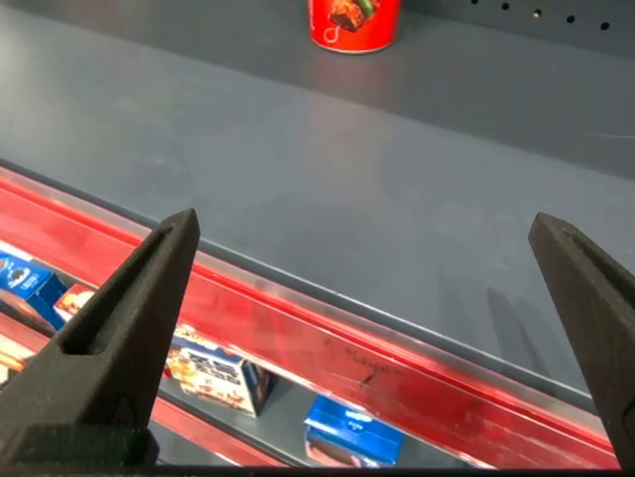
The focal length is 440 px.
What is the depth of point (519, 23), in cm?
35.3
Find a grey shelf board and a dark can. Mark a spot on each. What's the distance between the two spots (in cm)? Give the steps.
Grey shelf board: pixel (369, 167), depth ≈ 23.4 cm
Dark can: pixel (352, 24), depth ≈ 30.0 cm
Offset across the image ≈ 10.9 cm
Depth offset = 30.0 − 23.4 = 6.6 cm
Total distance = √(offset across the image² + depth offset²) = √(10.9² + 6.6²) = 12.7 cm
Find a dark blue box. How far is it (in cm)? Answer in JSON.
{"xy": [16, 282], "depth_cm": 52.2}
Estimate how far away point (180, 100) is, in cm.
26.1
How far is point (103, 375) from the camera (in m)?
0.072
